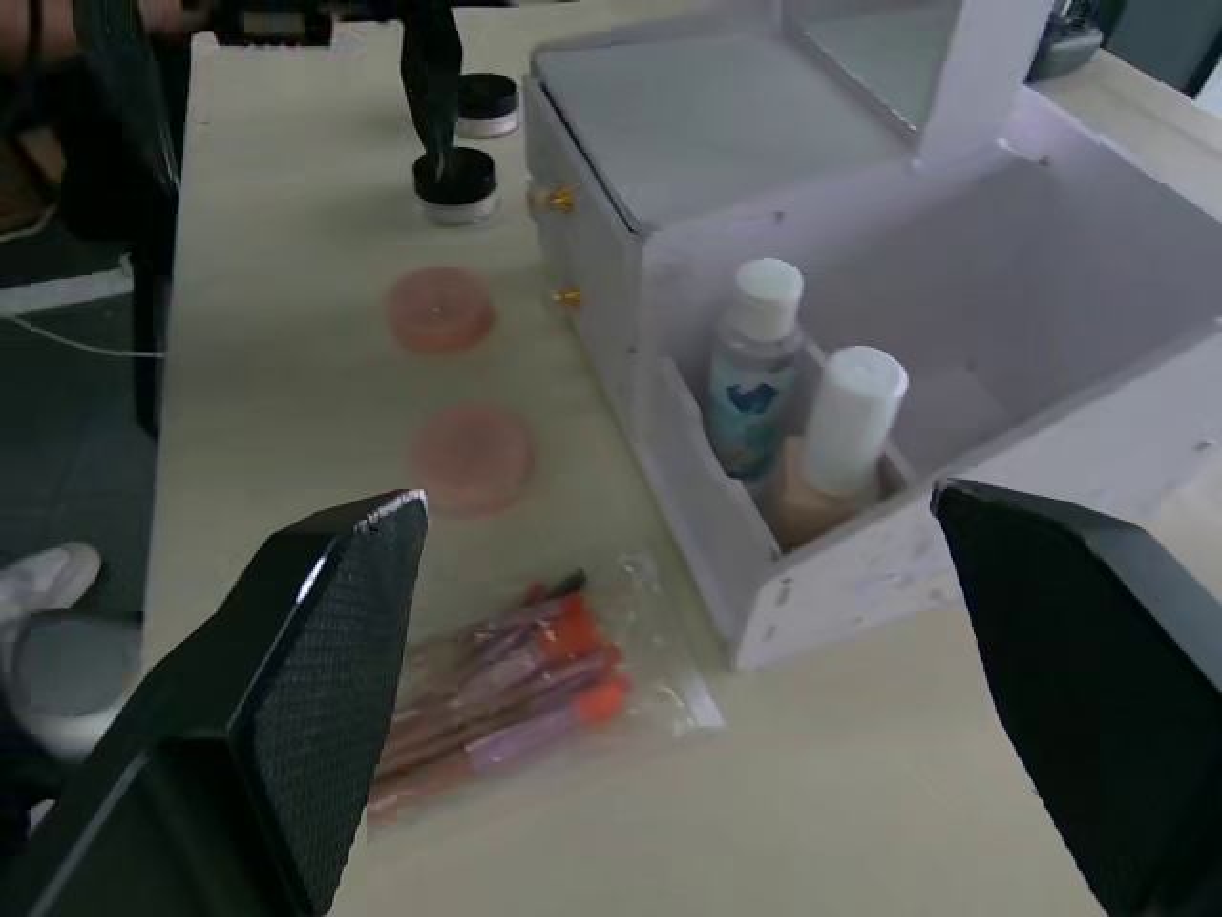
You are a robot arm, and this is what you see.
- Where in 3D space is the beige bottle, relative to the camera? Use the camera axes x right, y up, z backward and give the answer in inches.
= 2.7, -0.4, -9.4
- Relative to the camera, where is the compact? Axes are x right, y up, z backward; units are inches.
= -3.7, 5.9, -17.7
